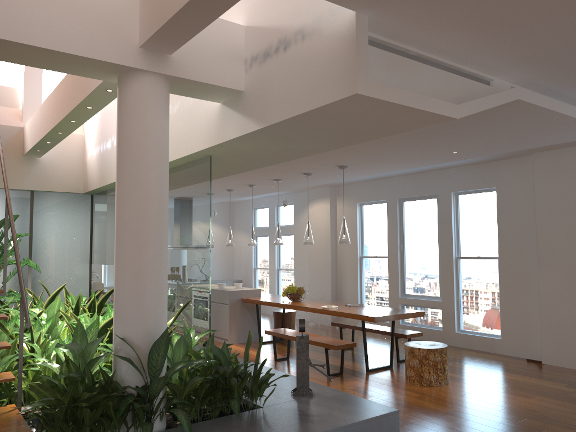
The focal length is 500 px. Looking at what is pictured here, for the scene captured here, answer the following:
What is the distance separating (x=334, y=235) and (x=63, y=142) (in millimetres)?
5142

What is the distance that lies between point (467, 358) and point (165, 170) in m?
5.23

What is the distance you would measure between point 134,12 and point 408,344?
170 inches

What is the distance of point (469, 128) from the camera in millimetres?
4439

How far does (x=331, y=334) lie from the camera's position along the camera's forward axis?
28.4 feet

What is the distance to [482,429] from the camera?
159 inches

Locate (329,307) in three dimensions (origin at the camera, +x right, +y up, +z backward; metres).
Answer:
(0.54, -1.19, -6.48)

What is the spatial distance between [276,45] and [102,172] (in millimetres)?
3806

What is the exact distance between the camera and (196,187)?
174 inches

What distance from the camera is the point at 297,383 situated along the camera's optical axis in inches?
147

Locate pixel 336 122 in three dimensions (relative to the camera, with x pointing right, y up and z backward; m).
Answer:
(0.31, 0.60, -3.20)

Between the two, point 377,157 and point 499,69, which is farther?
point 377,157

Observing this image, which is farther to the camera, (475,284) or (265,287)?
(265,287)

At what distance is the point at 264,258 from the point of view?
12.0 meters

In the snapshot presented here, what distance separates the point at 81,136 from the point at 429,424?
571cm

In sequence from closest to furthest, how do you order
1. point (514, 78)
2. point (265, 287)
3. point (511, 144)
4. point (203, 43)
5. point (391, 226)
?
point (203, 43) < point (514, 78) < point (511, 144) < point (391, 226) < point (265, 287)

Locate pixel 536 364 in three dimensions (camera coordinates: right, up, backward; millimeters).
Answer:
(3149, -1875, -6310)

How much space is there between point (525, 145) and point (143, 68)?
3.96 metres

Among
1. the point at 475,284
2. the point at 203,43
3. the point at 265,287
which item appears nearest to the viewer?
the point at 203,43

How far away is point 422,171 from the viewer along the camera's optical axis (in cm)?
802

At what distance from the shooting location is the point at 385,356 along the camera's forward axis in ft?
22.3

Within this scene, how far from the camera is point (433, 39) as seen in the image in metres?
2.98

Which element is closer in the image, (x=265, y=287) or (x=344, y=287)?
(x=344, y=287)
